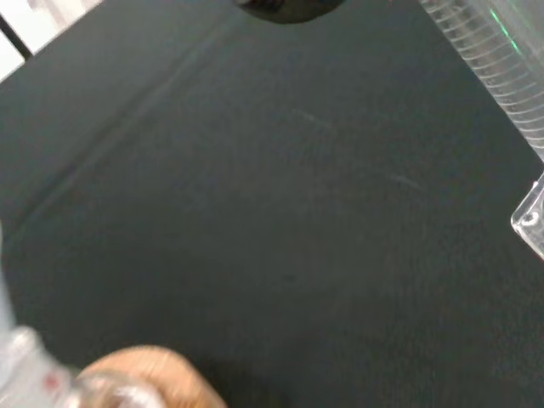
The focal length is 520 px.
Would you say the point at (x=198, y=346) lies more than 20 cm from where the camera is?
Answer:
Yes.
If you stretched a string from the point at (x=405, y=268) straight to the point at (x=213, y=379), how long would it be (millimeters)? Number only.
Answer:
101
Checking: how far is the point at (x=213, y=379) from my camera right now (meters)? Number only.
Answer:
0.234
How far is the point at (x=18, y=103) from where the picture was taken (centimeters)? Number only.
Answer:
52.1
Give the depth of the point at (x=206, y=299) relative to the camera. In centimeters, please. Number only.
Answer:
26.7
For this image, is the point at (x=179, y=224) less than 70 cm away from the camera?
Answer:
Yes.
